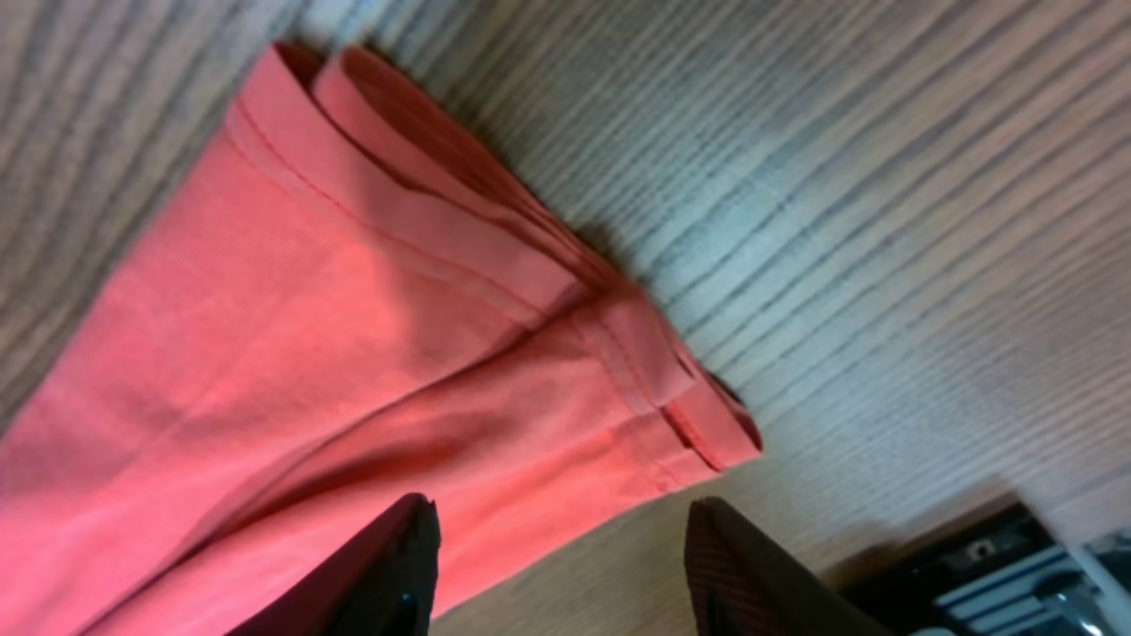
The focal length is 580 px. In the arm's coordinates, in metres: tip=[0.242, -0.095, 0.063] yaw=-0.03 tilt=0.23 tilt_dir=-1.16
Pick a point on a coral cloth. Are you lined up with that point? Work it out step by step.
Coral cloth: pixel (363, 341)
Going straight down, the gripper lands at: (536, 303)
Error right in the image ≈ -0.045 m
Error up in the image ≈ -0.009 m
Image right, in the arm's axes = (cos(yaw), sin(yaw)) = (cos(-0.03), sin(-0.03)) = (1.000, -0.030)
Image up, in the arm's axes = (-sin(yaw), cos(yaw)) = (0.030, 1.000)
Move = error right × image right + error up × image up = -0.045 × (1.000, -0.030) + (-0.009) × (0.030, 1.000) = (-0.045, -0.008) m
New position = tip + move = (0.242, -0.095) + (-0.045, -0.008) = (0.197, -0.103) m
Length of the move = √((-0.045)² + (-0.008)²) = 0.046 m
Lined up (within 0.02 m)? 0.046 ≥ 0.02, so no
